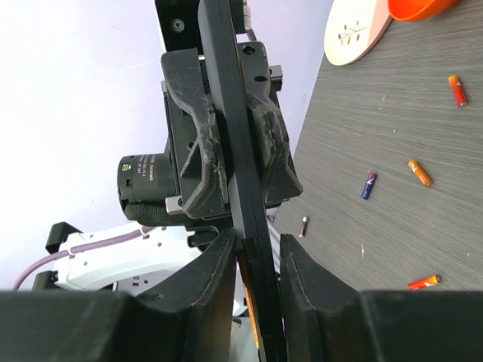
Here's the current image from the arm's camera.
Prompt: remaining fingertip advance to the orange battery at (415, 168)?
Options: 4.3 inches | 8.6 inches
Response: 8.6 inches

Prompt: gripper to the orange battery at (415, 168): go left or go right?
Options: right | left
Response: right

